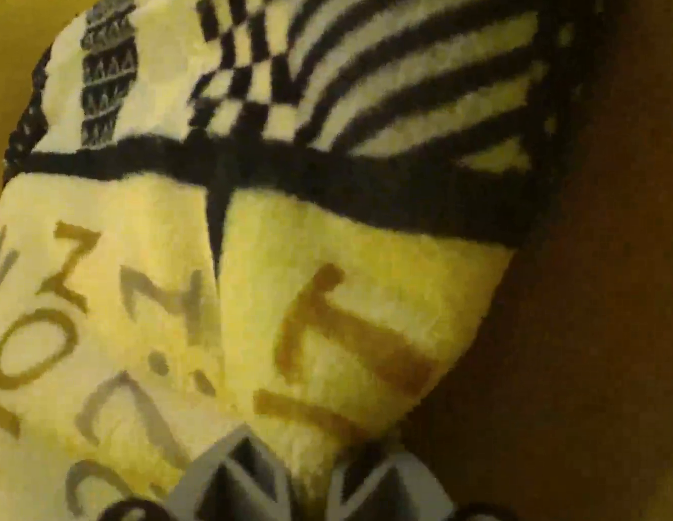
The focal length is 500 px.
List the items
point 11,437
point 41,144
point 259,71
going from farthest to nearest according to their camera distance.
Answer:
1. point 41,144
2. point 11,437
3. point 259,71

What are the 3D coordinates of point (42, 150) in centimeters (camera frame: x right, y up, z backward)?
(-13.0, 5.0, -20.5)

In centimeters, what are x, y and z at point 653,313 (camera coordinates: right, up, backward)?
(6.6, -1.1, -9.9)

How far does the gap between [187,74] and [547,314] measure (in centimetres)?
11.3

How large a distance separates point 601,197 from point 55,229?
0.583 ft

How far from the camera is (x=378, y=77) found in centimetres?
8.8

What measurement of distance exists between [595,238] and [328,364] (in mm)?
67

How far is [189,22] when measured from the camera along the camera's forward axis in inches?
5.10

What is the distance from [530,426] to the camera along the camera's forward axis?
0.12 m

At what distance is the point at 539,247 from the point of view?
0.12 m

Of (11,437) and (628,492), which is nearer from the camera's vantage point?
(628,492)

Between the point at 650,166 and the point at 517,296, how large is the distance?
4.2cm

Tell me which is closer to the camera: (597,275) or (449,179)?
(449,179)

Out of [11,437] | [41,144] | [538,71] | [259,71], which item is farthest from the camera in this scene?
[41,144]

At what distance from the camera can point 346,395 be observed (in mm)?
91

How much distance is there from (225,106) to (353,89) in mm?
39

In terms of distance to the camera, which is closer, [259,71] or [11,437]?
[259,71]

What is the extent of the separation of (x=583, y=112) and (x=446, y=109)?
4.5 centimetres

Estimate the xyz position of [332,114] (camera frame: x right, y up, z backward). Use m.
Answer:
(-0.001, 0.027, -0.092)

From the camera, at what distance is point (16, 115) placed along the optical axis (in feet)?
1.44

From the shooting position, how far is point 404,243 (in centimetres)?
8.8

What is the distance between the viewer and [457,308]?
0.09 meters

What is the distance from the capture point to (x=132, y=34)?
0.15 metres
